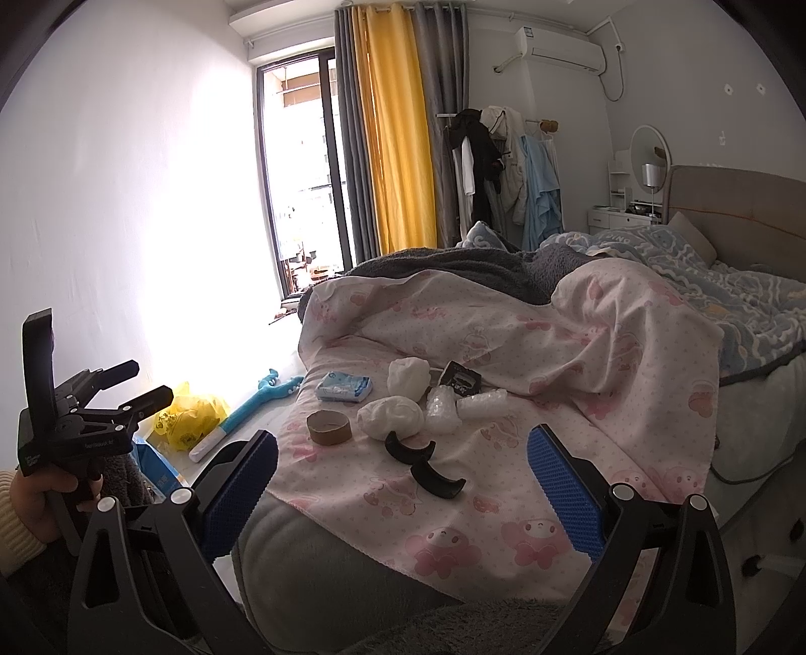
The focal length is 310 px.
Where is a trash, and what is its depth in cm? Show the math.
Pixel: (398, 413)
Edge pixels: (358, 426), (423, 411)
Size in pixels = √((423 - 358)² + (426 - 411)²) = 67 px
Actual size ≈ 7.4 cm
Depth = focal length × actual size / size in pixels = 310 × 7.4 / 67 = 34.2 cm
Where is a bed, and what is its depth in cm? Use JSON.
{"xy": [503, 504], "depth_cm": 24.8}
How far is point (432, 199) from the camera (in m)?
2.05
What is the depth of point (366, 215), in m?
2.03
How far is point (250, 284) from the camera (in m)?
2.00
